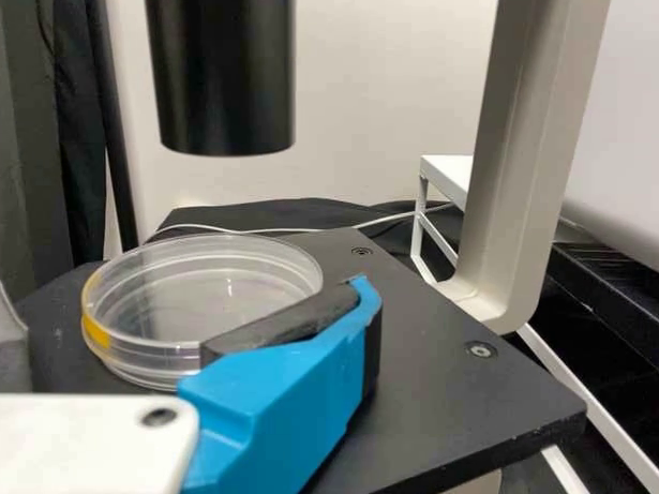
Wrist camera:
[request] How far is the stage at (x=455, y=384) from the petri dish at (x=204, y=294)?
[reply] 10 centimetres
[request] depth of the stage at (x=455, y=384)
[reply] 17 centimetres
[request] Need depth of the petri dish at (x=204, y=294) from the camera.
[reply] 20 centimetres
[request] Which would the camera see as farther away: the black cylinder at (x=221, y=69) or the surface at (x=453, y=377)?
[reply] the surface at (x=453, y=377)
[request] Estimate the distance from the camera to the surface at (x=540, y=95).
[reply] 19 centimetres
